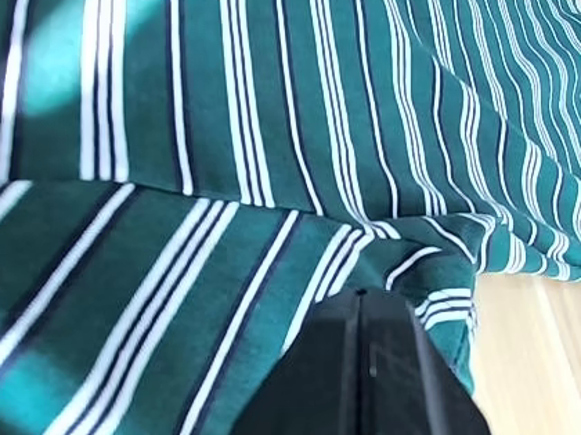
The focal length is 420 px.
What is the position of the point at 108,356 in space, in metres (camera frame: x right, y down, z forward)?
(-0.041, 0.032, 0.096)

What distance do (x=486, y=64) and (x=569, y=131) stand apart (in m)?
0.081

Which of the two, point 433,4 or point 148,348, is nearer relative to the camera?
point 148,348

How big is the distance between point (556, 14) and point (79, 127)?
408 millimetres

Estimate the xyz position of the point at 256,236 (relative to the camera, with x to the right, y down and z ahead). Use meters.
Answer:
(-0.010, 0.006, 0.128)

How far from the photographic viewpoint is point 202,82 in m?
0.149

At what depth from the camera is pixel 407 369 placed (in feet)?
0.204

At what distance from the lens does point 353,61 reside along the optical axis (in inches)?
7.71

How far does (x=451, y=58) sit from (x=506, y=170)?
0.073 m

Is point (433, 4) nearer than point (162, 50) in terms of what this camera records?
No

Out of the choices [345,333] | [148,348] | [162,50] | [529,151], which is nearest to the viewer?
[345,333]

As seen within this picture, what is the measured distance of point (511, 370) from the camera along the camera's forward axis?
0.534 feet

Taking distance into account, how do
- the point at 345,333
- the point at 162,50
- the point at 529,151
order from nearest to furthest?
1. the point at 345,333
2. the point at 162,50
3. the point at 529,151

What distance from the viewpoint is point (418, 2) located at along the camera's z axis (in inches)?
10.03

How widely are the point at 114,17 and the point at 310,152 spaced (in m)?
0.073

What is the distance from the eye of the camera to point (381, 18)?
0.732 ft

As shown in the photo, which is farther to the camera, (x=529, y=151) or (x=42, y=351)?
(x=529, y=151)

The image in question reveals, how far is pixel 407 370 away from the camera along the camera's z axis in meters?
0.062

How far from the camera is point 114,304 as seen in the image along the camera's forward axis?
10.2 centimetres

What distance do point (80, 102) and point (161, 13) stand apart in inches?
1.86

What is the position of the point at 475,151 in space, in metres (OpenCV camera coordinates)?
(0.094, -0.034, 0.213)

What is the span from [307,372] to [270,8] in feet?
0.529

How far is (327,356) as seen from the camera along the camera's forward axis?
0.214ft
